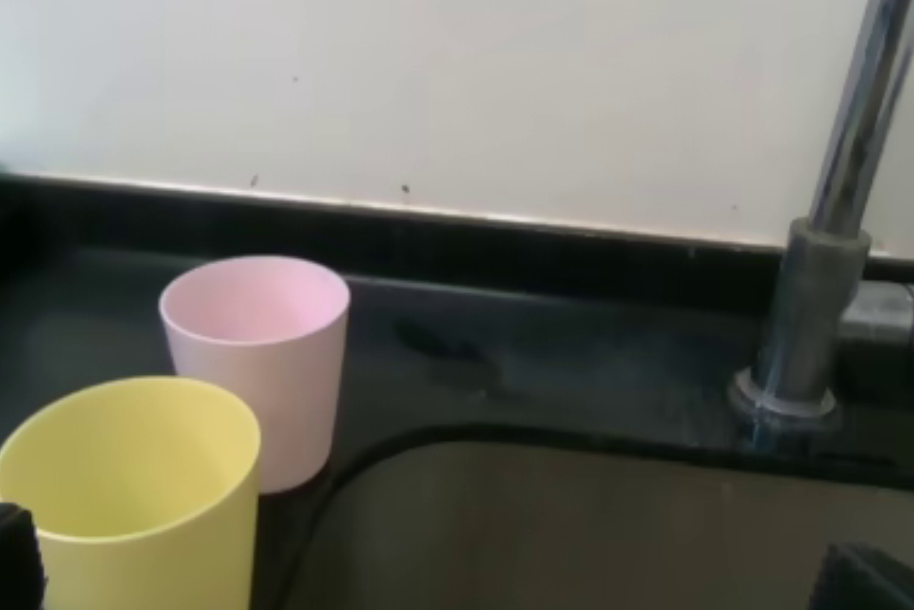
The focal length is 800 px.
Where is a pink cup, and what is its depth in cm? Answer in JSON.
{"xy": [252, 311], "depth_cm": 35.9}
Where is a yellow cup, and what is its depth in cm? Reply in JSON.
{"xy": [127, 462], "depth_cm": 27.3}
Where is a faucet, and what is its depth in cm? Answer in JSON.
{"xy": [832, 306], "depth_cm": 38.4}
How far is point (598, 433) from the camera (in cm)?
39.1
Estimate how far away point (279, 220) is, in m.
0.520
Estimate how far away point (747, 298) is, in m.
0.495
